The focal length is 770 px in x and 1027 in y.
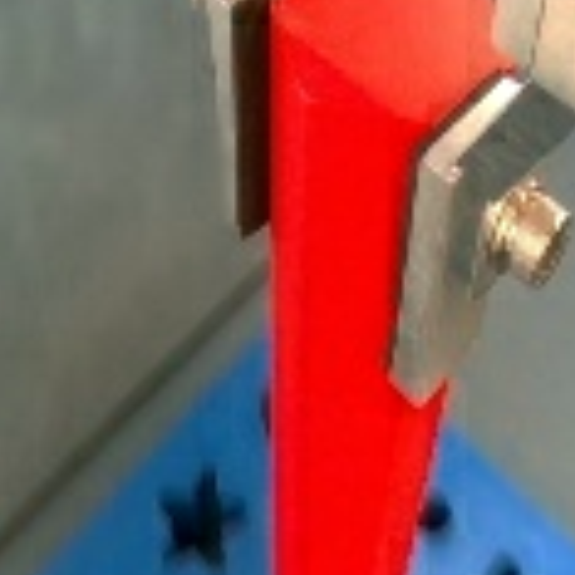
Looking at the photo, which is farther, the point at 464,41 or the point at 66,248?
the point at 66,248

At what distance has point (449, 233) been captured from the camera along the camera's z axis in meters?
0.12

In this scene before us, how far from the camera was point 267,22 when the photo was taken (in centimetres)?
14.3

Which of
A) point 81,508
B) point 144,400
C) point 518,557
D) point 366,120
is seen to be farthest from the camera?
point 144,400

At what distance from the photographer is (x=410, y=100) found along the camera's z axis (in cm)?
12.6

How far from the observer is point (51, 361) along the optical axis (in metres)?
0.45

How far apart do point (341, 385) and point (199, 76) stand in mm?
378

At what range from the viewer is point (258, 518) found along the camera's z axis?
37.1cm

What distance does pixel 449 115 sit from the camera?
4.92 inches

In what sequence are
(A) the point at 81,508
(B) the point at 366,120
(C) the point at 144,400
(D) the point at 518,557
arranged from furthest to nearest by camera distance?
(C) the point at 144,400 > (A) the point at 81,508 > (D) the point at 518,557 > (B) the point at 366,120

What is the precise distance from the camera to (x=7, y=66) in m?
0.44

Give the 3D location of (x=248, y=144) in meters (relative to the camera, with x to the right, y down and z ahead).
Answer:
(-0.007, -0.020, 0.150)

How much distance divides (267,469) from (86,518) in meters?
0.12

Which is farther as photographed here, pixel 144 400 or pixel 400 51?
pixel 144 400

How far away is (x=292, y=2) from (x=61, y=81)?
0.34 meters

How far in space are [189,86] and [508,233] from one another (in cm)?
40.9

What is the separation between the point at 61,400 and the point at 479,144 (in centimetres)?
37.1

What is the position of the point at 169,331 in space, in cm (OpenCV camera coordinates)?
(-7.4, 2.2, 48.5)

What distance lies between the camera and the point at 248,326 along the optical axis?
49.7 centimetres

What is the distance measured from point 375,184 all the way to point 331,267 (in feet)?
0.06

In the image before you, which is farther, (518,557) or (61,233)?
(61,233)

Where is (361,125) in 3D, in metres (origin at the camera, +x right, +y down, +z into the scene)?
(0.012, -0.019, 0.127)

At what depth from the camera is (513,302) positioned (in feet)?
1.65
